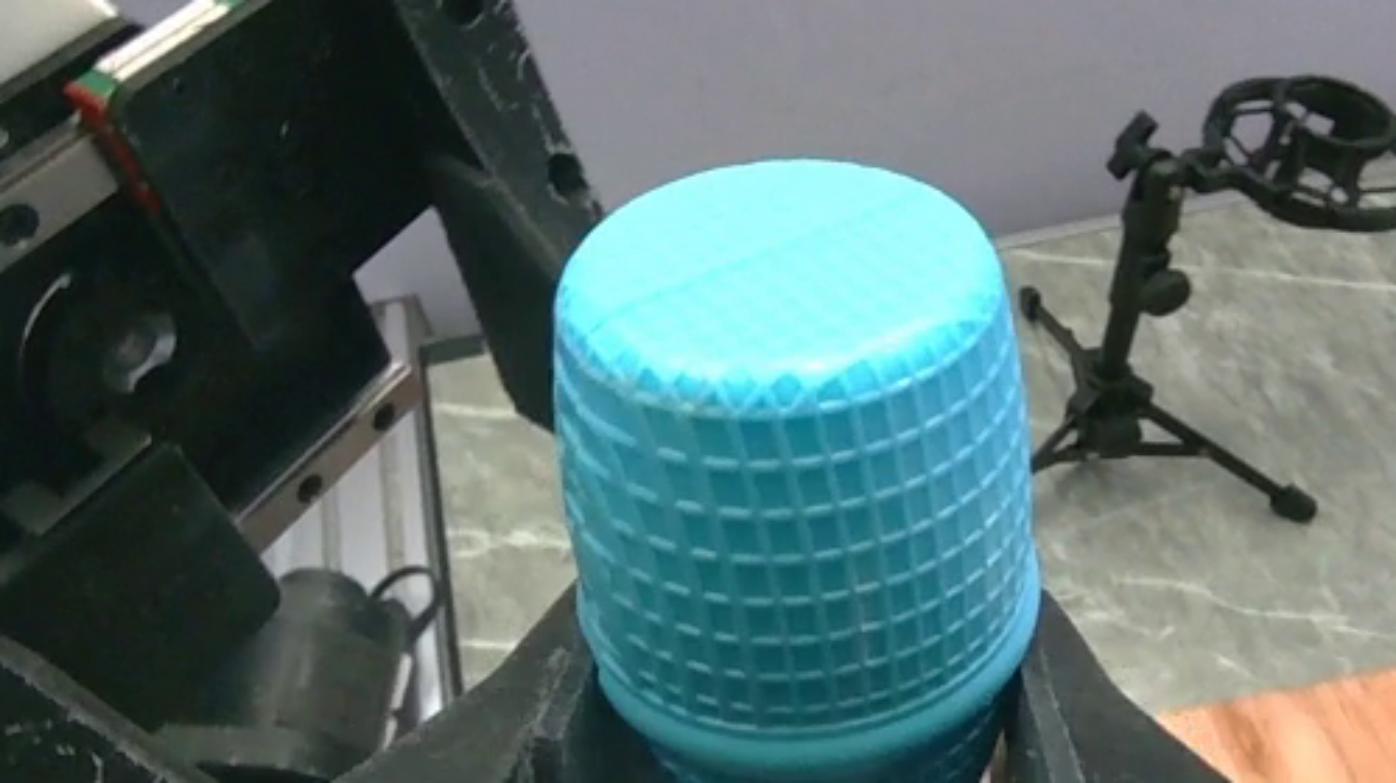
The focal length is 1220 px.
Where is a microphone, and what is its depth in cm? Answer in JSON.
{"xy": [790, 395], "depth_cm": 8.7}
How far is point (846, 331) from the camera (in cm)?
9.0
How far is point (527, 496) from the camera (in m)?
0.606
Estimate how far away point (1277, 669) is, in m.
0.558
